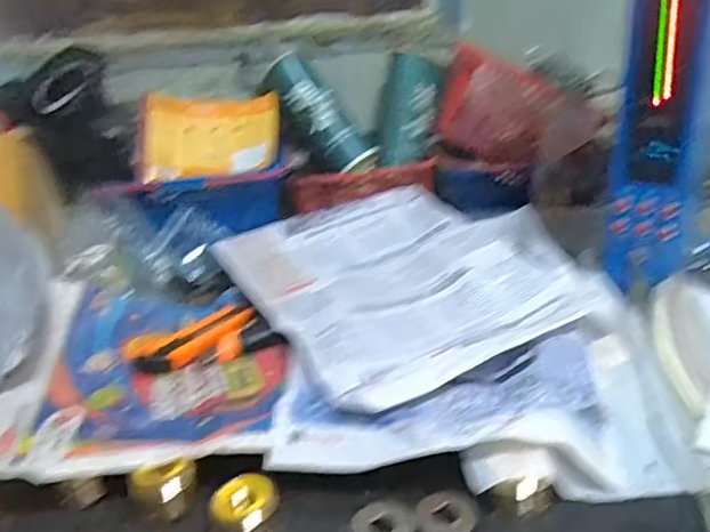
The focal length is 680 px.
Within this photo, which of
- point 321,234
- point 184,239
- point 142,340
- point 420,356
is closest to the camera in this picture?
point 420,356

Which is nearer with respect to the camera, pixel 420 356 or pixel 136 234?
pixel 420 356

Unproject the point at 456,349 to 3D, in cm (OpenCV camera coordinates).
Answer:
(8.2, 6.8, 55.5)

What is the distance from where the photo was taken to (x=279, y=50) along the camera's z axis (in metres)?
0.928

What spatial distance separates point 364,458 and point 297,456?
4.7 centimetres

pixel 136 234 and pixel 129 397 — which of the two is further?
pixel 136 234

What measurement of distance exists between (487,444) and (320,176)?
0.516 meters

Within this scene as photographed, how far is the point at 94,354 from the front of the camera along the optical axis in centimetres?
61.9

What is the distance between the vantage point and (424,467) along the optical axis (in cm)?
51.9

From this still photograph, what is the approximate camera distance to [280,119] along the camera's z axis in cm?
87.6

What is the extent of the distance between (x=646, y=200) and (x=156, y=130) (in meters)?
0.571

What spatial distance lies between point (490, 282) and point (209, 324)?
0.267 m

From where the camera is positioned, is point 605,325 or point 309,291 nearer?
point 605,325

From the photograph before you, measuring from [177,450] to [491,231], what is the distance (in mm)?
399

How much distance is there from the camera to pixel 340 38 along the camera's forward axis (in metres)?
0.972

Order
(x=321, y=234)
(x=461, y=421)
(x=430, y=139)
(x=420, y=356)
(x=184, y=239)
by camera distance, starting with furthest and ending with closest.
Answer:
(x=430, y=139) → (x=184, y=239) → (x=321, y=234) → (x=420, y=356) → (x=461, y=421)

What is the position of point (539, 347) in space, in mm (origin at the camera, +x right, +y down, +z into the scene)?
(149, 66, 549)

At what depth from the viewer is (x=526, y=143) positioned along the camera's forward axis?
2.817 feet

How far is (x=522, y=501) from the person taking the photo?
46.6 cm

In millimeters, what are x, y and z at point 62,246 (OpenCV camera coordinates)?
(-332, -23, 770)

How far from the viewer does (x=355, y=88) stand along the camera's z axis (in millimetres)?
977

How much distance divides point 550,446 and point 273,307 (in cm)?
27.4

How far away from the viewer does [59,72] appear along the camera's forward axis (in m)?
0.784
